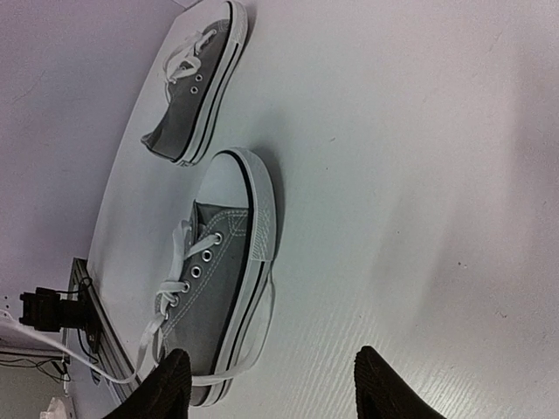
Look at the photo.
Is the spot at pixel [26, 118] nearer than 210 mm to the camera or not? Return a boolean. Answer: False
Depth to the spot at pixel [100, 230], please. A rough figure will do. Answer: As far as I can tell, the spot at pixel [100, 230] is 634 mm from the camera.
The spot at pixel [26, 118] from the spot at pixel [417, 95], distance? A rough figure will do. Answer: The direct distance between the spot at pixel [26, 118] and the spot at pixel [417, 95] works out to 756 mm.
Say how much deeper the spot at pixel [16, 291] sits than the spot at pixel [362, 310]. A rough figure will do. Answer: Compared with the spot at pixel [362, 310], the spot at pixel [16, 291] is farther from the lens by 373 mm.
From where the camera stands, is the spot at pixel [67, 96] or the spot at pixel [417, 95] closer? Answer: Looking at the spot at pixel [67, 96] and the spot at pixel [417, 95], what sits nearer the lens is the spot at pixel [417, 95].
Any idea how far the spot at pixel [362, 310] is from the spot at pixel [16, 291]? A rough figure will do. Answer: The spot at pixel [362, 310] and the spot at pixel [16, 291] are 822 mm apart.
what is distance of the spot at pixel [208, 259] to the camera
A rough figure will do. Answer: The camera sees the spot at pixel [208, 259] at a depth of 236 mm.
